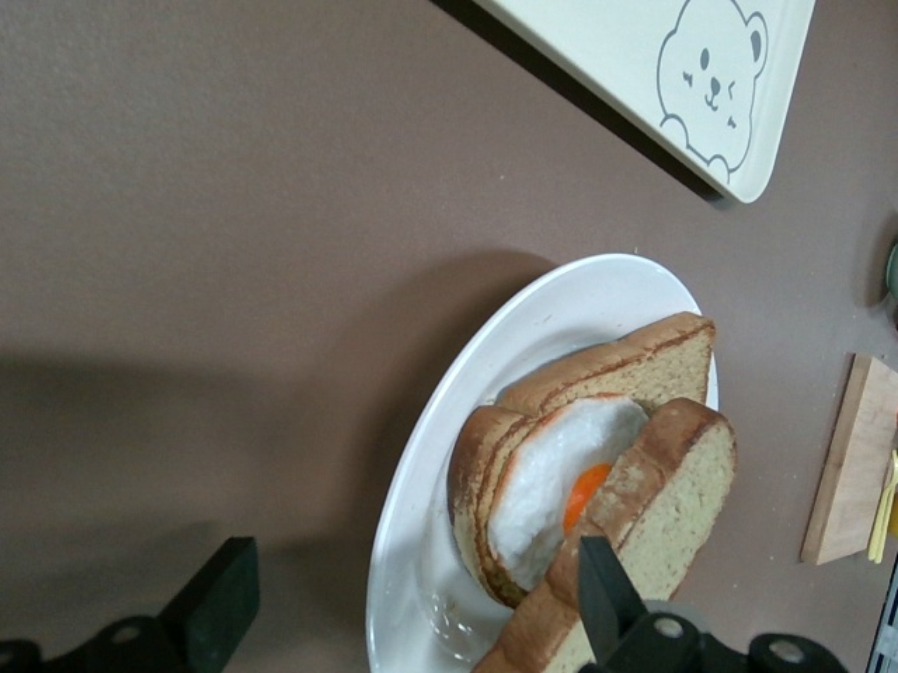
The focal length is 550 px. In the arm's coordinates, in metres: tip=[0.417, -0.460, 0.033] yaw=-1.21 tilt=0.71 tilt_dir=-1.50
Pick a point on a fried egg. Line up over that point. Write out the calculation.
Fried egg: pixel (561, 484)
Spot straight below the gripper: (399, 532)
Gap right in the image ≈ 0.070 m
Gap up in the image ≈ -0.007 m (as if seen from straight overhead; perspective puts the point's pixel above the landing spot)
Image right, in the arm's axes = (cos(yaw), sin(yaw)) = (cos(-1.21), sin(-1.21)) = (0.353, -0.936)
Image up, in the arm's axes = (-sin(yaw), cos(yaw)) = (0.936, 0.353)
Move = gap right * image right + gap up * image up = 0.070 * (0.353, -0.936) + (-0.007) * (0.936, 0.353) = (0.018, -0.068) m
Goal = tip + move = (0.417, -0.460) + (0.018, -0.068) = (0.435, -0.528) m
Distance to move = sqrt(0.018^2 + (-0.068)^2) = 0.070 m
Already lined up (within 0.02 m)? 0.070 >= 0.02, so no
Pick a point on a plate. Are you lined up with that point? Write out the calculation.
Plate: pixel (421, 505)
Spot straight below the gripper: (399, 532)
Gap right in the image ≈ 0.012 m
Gap up in the image ≈ 0.003 m
Image right, in the arm's axes = (cos(yaw), sin(yaw)) = (cos(-1.21), sin(-1.21)) = (0.353, -0.936)
Image up, in the arm's axes = (-sin(yaw), cos(yaw)) = (0.936, 0.353)
Move = gap right * image right + gap up * image up = 0.012 * (0.353, -0.936) + 0.003 * (0.936, 0.353) = (0.007, -0.010) m
Goal = tip + move = (0.417, -0.460) + (0.007, -0.010) = (0.424, -0.470) m
Distance to move = sqrt(0.007^2 + (-0.010)^2) = 0.012 m
Lined up (within 0.02 m)? 0.012 < 0.02, so yes
